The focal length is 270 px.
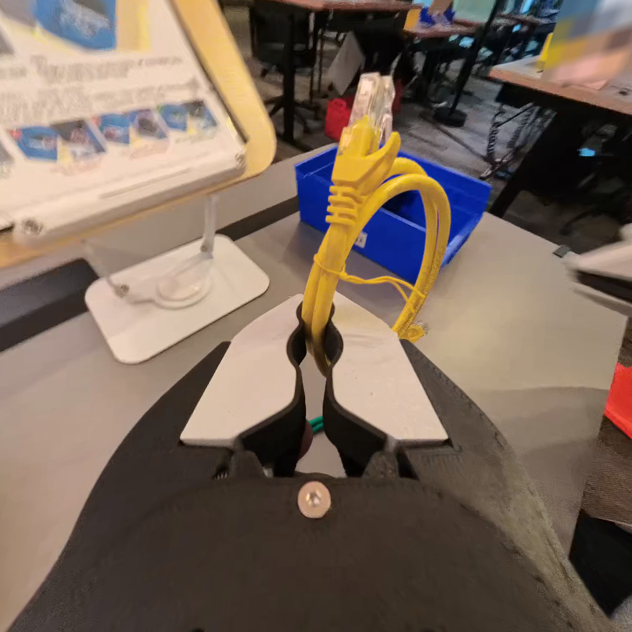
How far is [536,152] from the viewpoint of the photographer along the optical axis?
4.325ft

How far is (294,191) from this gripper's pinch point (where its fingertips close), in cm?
53.1

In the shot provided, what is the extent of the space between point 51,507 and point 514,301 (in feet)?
2.085

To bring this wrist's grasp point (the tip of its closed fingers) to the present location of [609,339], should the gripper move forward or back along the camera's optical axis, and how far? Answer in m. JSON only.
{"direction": "forward", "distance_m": 0.265}

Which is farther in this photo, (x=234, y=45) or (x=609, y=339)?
(x=609, y=339)

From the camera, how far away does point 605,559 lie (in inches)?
10.61

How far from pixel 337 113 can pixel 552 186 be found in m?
1.895

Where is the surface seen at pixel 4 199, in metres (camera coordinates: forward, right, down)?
(0.199, -0.234, -0.087)

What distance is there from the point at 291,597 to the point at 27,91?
1.166 ft

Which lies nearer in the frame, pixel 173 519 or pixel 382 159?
pixel 173 519

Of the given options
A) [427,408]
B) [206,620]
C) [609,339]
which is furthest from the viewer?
[609,339]

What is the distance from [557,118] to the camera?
120.4 cm

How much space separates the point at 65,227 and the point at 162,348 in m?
0.169

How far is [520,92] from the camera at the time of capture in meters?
1.264

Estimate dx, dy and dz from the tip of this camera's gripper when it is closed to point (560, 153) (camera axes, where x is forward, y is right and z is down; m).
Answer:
(1.887, 1.870, -1.233)

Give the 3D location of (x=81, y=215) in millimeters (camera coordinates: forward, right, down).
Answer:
(213, -188, -81)

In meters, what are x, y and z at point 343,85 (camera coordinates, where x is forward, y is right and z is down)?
(2.944, 0.309, -2.561)

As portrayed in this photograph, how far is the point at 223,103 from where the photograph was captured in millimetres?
296

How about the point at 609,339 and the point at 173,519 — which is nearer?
the point at 173,519

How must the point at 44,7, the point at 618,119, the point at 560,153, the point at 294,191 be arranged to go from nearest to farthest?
1. the point at 44,7
2. the point at 294,191
3. the point at 618,119
4. the point at 560,153

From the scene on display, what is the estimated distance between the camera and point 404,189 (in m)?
0.088

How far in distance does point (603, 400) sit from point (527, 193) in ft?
8.450

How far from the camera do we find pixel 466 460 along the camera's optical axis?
0.059 meters

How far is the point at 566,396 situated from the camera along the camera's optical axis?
0.344 metres

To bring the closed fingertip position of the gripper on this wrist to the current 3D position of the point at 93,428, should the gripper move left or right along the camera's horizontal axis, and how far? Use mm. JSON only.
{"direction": "left", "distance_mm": 236}

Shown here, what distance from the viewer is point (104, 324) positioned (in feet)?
1.155

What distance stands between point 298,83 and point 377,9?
2.096 metres
